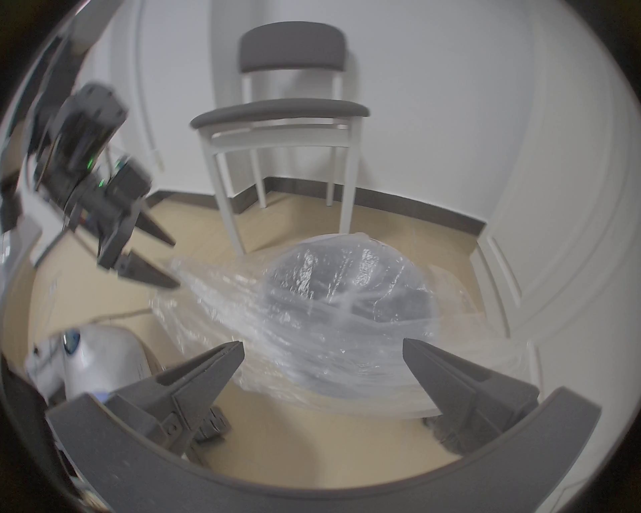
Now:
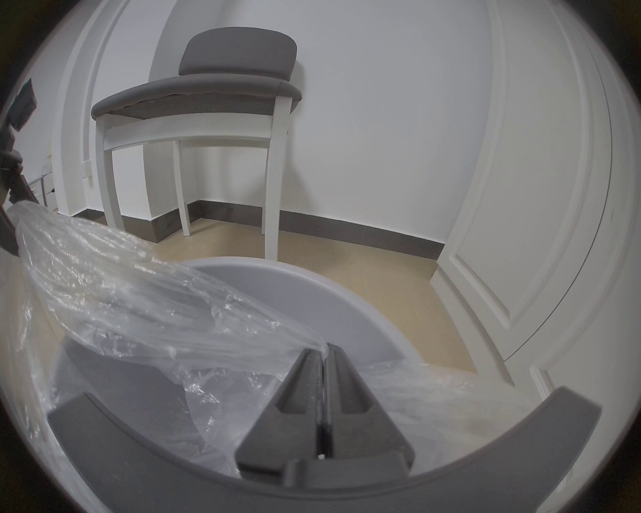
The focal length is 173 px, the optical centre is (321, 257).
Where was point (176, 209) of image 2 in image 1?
[253, 187]
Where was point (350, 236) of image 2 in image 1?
[403, 209]
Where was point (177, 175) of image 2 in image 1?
[254, 159]
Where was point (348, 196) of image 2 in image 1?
[402, 175]
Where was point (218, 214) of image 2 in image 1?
[284, 186]
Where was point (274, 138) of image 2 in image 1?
[352, 146]
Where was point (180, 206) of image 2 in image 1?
[258, 186]
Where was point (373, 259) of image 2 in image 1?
[421, 231]
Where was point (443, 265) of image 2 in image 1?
[482, 245]
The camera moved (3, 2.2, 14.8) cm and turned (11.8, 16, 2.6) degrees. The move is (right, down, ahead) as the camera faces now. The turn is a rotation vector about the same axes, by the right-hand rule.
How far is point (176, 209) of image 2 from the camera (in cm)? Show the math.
Same point in image 1: (253, 187)
Lens distortion: too large to triangulate
Depth by eye ≈ 58.2 cm
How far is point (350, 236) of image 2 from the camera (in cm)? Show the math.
Same point in image 1: (403, 209)
Lens distortion: too large to triangulate
Depth by eye ≈ 75.6 cm
